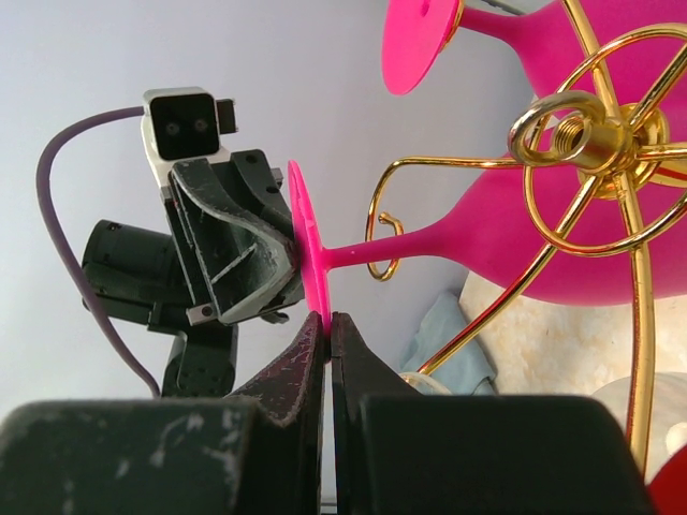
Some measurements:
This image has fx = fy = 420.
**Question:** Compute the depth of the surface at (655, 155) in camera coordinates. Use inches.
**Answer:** 3.9 inches

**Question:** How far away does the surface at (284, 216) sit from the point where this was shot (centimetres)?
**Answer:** 21.1 centimetres

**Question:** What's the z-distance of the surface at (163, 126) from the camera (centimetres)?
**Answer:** 26.4 centimetres

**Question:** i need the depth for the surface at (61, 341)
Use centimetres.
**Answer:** 70.2 centimetres

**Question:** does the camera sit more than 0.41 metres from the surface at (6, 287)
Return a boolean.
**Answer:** true

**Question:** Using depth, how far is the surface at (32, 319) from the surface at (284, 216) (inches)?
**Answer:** 26.7 inches

